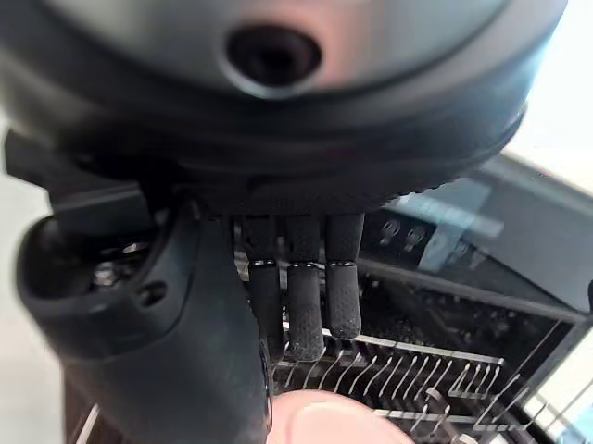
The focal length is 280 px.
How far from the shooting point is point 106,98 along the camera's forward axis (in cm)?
4.6

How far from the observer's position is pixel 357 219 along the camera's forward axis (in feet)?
0.432

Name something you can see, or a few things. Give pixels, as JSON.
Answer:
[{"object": "tines", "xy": [390, 374]}]

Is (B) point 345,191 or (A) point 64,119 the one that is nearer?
(A) point 64,119

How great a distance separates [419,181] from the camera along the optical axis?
0.219 ft

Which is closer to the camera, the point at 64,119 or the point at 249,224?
the point at 64,119

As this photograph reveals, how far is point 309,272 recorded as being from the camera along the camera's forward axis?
14.3 centimetres

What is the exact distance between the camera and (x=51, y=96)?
46 mm

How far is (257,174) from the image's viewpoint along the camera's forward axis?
0.060m

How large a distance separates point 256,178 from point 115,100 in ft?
0.093

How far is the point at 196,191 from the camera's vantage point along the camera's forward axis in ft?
0.212

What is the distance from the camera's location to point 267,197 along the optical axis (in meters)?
0.073

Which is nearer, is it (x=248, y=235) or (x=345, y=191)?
(x=345, y=191)

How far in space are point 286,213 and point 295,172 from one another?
0.026m

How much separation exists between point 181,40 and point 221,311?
58mm

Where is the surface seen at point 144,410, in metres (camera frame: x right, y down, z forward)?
(-0.035, 0.041, 0.065)

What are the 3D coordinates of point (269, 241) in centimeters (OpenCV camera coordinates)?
(-1.3, 0.5, 13.9)

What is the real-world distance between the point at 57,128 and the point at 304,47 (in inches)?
1.82
